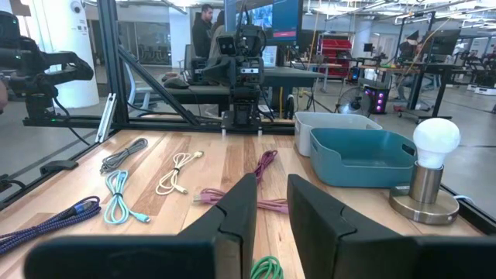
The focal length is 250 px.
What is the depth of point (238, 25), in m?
0.62
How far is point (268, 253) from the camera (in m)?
0.32
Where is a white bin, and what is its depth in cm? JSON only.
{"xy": [338, 121], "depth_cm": 70.5}
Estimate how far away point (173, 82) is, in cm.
105.5
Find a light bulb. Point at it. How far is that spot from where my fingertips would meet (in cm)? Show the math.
Where the fingertips would meet: at (273, 183), depth ≈ 10.9 cm
Light bulb: at (436, 132), depth ≈ 36.8 cm
Forward = object depth - fingertip depth = 36.8 - 10.9 = 25.9 cm
Right of the fingertips ≈ 26.6 cm
Down from the fingertips ≈ -3.0 cm
Total distance = sqrt(forward^2 + right^2 + down^2) = sqrt(25.9^2 + 26.6^2 + (-3.0)^2) = 37.2 cm
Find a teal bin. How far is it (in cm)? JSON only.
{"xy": [362, 158], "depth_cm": 58.6}
